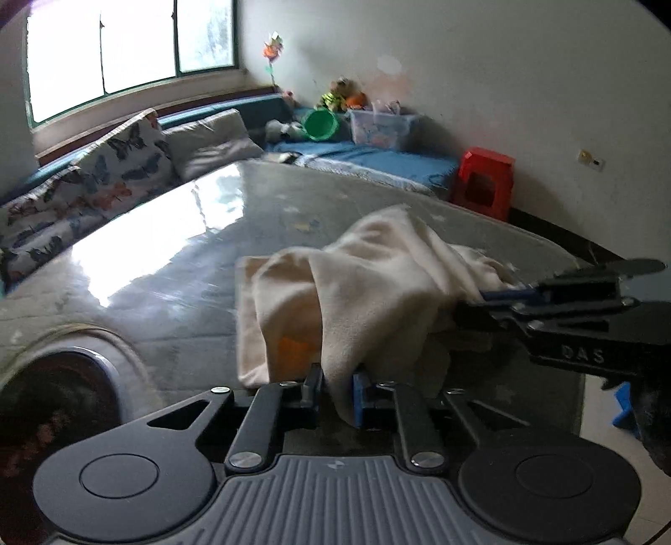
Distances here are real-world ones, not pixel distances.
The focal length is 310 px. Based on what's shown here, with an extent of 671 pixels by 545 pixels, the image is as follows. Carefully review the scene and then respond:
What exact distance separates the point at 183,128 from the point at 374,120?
1.227 m

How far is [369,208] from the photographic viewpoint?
45.6 centimetres

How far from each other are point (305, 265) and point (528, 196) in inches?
81.39

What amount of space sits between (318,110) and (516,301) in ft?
7.439

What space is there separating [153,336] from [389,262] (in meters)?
0.224

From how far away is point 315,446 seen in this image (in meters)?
0.189

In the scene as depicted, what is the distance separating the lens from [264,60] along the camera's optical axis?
2278 mm

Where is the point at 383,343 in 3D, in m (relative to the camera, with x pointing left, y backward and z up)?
(-0.024, -0.159, -0.024)

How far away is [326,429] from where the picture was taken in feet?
0.652

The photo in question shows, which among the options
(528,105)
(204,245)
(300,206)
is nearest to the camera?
(204,245)

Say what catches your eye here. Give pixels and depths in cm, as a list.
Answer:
- cream cloth [369,285]: 17.8 cm

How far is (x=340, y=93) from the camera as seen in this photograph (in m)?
2.033

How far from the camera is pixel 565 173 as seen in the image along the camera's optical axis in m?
1.452

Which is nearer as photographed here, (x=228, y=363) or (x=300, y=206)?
(x=228, y=363)

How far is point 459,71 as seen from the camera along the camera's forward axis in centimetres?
149.7

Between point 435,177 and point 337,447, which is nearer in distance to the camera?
point 337,447

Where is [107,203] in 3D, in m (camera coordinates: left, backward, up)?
(1.236, -1.290, 0.497)

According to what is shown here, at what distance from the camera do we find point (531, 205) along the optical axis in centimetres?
171.7
